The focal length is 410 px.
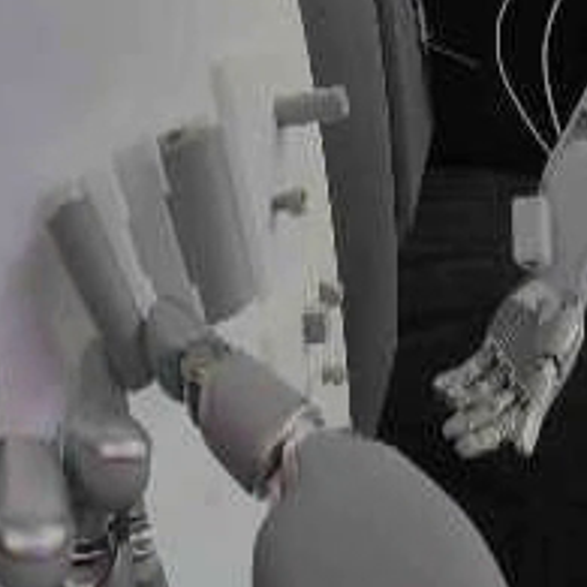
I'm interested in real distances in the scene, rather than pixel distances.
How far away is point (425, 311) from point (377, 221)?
0.959 m

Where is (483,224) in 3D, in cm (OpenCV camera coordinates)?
(88.4, -29.2, 187.4)

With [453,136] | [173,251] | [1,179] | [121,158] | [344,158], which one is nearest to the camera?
[1,179]

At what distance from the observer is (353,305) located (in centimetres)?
46.7

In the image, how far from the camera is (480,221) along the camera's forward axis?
1.892 meters

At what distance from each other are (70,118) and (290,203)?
13.5 centimetres

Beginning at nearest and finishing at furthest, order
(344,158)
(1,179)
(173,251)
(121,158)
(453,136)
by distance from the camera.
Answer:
(1,179) < (121,158) < (173,251) < (344,158) < (453,136)

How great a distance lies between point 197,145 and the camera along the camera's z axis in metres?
0.138

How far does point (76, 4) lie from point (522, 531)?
3.541ft

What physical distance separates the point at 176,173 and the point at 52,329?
0.060m

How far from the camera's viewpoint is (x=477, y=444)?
0.384m

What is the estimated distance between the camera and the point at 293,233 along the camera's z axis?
10.96 inches

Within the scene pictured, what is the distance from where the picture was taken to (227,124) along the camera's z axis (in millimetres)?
200

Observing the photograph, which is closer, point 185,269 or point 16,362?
point 16,362

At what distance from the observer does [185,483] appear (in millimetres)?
170

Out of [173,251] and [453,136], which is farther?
[453,136]

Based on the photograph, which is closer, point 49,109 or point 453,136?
point 49,109

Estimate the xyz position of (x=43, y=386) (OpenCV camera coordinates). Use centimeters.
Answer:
(-7.4, 1.9, 10.5)

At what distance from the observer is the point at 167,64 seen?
0.161m

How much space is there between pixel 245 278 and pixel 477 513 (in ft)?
3.152

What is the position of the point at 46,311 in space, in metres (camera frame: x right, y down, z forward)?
(-0.073, 0.001, 0.107)

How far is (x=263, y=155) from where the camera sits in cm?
23.6
